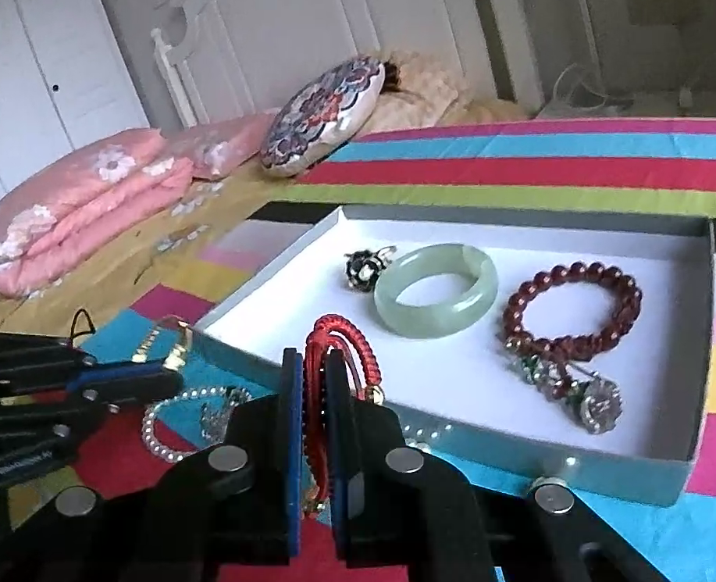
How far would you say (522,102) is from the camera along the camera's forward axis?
1117mm

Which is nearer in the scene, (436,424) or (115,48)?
(436,424)

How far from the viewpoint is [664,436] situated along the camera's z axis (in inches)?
6.74

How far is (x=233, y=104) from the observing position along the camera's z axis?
1.756m

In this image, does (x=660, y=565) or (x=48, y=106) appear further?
(x=48, y=106)

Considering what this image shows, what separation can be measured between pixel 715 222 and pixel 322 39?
4.403ft

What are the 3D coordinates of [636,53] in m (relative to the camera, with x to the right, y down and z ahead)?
(0.672, -0.527, 0.888)

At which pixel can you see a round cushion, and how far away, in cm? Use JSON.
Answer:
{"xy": [325, 114], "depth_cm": 98.4}

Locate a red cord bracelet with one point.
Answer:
(352, 340)

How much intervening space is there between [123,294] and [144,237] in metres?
0.313

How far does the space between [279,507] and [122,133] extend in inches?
60.22

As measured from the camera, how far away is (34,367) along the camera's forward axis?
0.216 meters

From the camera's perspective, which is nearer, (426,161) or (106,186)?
(426,161)

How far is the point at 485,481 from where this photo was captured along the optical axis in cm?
19.3

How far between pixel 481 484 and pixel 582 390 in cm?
6.0

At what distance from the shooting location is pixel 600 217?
27.6cm

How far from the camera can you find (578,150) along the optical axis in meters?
0.435

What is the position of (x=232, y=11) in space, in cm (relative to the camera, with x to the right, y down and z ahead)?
(-42.8, -98.4, 145.0)

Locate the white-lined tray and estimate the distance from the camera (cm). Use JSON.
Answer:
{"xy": [614, 465], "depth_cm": 15.1}

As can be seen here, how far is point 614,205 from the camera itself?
1.097 feet
